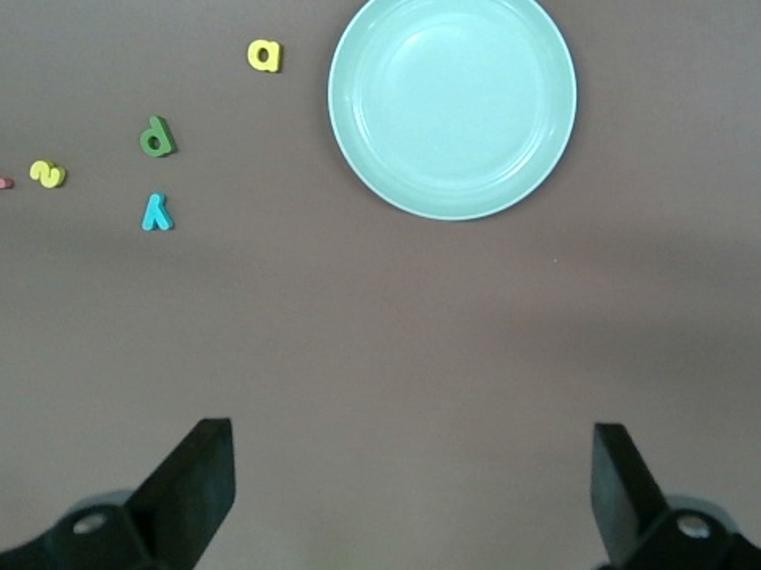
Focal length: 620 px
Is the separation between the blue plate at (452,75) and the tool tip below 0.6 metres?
yes
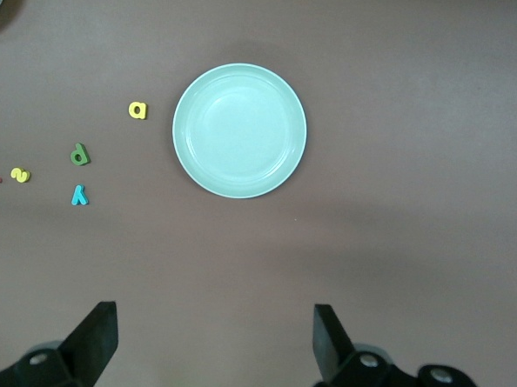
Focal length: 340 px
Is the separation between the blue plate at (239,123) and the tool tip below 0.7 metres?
yes
